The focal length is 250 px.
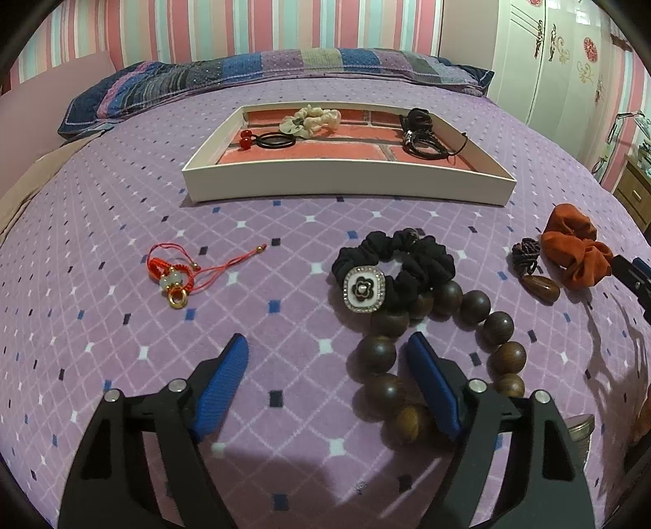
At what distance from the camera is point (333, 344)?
0.388 feet

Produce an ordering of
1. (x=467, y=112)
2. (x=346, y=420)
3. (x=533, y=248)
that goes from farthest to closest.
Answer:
(x=467, y=112)
(x=533, y=248)
(x=346, y=420)

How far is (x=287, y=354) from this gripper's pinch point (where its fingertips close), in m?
0.025

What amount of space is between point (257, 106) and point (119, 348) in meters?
0.377

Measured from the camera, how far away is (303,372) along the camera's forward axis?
10.8 centimetres

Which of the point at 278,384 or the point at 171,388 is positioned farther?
the point at 278,384

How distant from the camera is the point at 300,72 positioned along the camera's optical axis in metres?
0.750

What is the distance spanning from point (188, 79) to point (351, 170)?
1014 mm

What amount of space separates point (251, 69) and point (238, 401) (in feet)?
3.478

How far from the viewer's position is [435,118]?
0.339 m

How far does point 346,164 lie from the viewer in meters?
0.184

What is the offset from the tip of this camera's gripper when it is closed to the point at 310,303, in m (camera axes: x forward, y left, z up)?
(0.003, 0.008, 0.015)

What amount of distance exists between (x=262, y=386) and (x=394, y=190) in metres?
0.180

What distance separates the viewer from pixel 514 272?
151mm

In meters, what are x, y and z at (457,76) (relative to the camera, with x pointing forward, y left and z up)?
(0.844, -0.655, 0.948)

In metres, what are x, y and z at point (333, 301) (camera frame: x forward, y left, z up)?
(0.135, -0.004, -0.019)

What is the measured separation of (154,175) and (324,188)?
0.755 feet

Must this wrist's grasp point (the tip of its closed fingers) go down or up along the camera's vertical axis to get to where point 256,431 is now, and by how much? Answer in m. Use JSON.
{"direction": "down", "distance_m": 0.036}

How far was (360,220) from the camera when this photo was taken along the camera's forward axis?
184 millimetres

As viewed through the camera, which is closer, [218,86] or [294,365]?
[294,365]

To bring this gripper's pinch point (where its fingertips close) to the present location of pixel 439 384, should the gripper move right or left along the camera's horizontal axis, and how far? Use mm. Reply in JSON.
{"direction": "right", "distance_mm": 41}

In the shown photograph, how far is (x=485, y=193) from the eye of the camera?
20.5 cm

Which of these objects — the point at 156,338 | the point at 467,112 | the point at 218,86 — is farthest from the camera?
the point at 218,86

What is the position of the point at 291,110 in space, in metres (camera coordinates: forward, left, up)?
(0.338, 0.055, 0.247)

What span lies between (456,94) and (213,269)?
1182 millimetres

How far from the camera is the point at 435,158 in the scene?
27.3 cm
